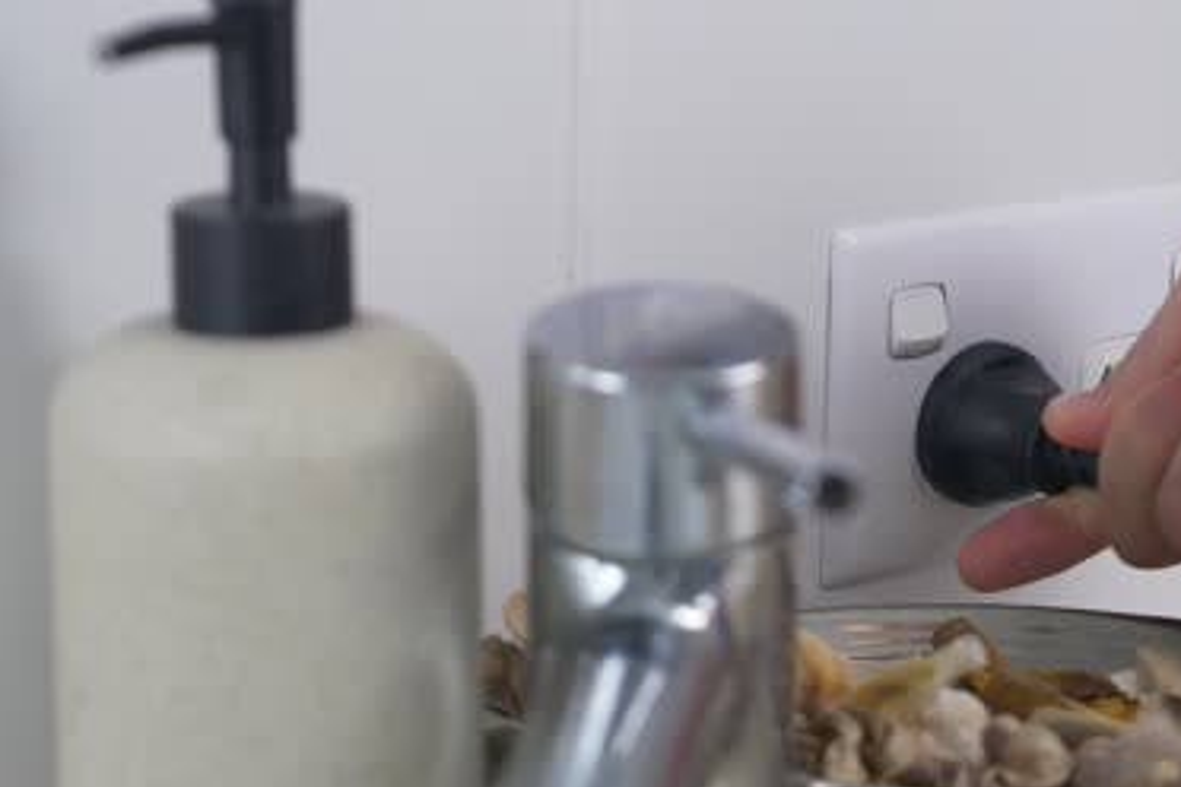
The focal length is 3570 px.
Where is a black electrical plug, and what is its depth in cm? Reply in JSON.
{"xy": [995, 429], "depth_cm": 71.2}
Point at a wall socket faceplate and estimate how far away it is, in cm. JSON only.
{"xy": [966, 303], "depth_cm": 72.2}
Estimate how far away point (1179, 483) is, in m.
0.670
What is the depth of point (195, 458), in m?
0.507
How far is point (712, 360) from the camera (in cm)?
50.5
